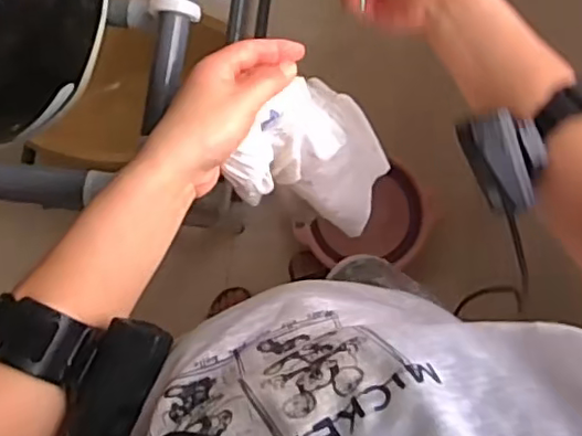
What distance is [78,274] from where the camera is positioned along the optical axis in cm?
38.8

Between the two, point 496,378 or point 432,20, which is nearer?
point 496,378

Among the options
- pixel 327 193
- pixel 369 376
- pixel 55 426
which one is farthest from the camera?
pixel 327 193

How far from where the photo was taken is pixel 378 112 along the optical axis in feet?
4.82

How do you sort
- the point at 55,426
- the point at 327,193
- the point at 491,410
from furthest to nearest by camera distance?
the point at 327,193
the point at 55,426
the point at 491,410

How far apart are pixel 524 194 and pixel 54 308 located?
0.993 ft

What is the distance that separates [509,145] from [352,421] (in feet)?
0.78

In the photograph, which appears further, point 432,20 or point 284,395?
point 432,20

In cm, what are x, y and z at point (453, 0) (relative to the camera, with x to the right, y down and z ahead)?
(11.9, -15.9, 46.1)

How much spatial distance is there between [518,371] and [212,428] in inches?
5.56

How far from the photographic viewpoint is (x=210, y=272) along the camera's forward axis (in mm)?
1501

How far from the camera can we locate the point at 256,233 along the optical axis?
147.7cm

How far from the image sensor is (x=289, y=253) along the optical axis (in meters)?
1.50

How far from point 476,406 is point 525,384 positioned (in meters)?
0.03

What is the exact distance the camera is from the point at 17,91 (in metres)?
0.51

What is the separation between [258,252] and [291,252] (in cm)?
7.3

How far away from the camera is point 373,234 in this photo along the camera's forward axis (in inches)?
63.15

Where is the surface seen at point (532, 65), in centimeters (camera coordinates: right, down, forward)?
(16.9, -10.7, 44.3)

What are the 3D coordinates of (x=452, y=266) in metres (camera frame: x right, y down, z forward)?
(0.355, 0.103, 1.435)

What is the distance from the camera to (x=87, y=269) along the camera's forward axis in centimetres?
38.9

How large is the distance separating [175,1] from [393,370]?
337 millimetres

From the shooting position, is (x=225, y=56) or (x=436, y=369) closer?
(x=436, y=369)

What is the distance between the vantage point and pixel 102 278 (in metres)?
0.39
